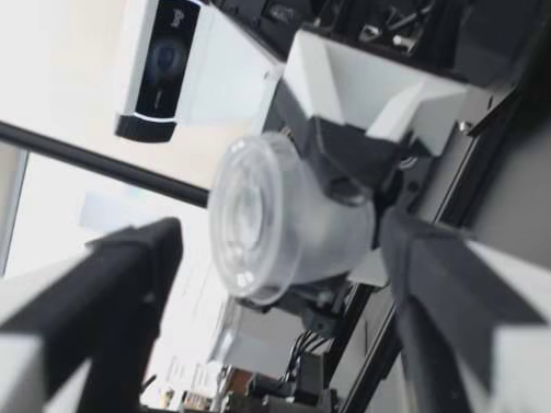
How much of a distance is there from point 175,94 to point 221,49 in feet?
0.097

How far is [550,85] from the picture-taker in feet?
1.837

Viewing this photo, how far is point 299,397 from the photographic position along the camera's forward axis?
84.5 cm

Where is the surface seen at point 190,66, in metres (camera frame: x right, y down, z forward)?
(-0.039, -0.063, 0.316)

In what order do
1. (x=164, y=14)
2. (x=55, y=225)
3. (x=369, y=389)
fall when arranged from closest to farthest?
(x=164, y=14) → (x=369, y=389) → (x=55, y=225)

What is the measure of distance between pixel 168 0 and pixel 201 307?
3.000m

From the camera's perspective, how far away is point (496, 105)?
585 millimetres

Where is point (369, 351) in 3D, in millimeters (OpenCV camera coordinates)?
(97, 150, 720)

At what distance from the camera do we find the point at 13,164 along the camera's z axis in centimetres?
310.3

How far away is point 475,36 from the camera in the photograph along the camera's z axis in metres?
0.560

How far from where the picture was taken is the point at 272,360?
2476 mm

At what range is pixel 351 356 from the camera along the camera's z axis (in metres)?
0.853

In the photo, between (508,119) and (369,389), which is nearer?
(508,119)

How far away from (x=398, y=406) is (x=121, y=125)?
437mm

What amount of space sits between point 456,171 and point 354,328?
31.4 cm

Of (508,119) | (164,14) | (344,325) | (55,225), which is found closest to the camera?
(164,14)

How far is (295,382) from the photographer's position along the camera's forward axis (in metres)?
0.866

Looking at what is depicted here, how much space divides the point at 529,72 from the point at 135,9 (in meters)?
0.385

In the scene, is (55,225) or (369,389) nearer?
(369,389)

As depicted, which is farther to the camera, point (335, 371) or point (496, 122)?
point (335, 371)

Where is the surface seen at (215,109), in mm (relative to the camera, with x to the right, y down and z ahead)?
(-28, -45, 327)

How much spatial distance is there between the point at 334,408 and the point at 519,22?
1.527ft

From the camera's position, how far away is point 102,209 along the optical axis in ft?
10.865
